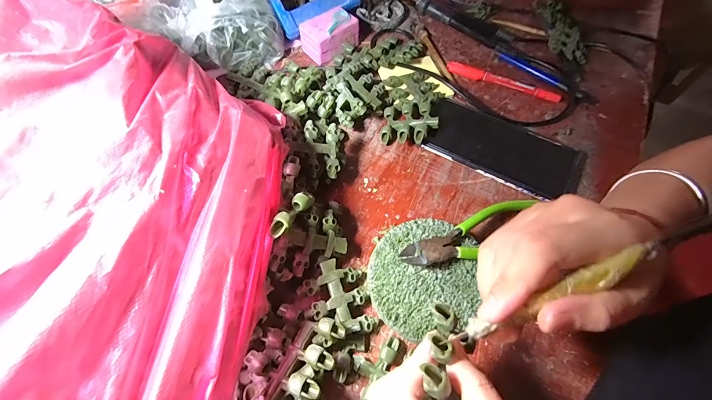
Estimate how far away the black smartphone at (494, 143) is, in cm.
35.2
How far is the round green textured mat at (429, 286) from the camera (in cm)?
27.8
